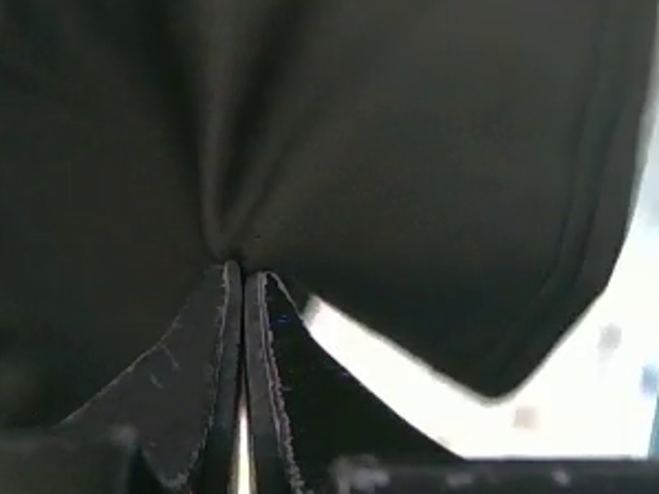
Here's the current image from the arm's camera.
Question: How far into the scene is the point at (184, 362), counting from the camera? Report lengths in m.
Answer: about 0.099 meters

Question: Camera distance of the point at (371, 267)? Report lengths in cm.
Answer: about 27.1 centimeters

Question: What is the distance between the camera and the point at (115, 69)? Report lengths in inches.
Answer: about 10.2 inches

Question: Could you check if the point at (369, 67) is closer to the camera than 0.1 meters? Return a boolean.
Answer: false

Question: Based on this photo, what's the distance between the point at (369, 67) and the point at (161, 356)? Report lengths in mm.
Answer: about 178 millimeters

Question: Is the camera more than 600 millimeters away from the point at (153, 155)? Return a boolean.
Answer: false

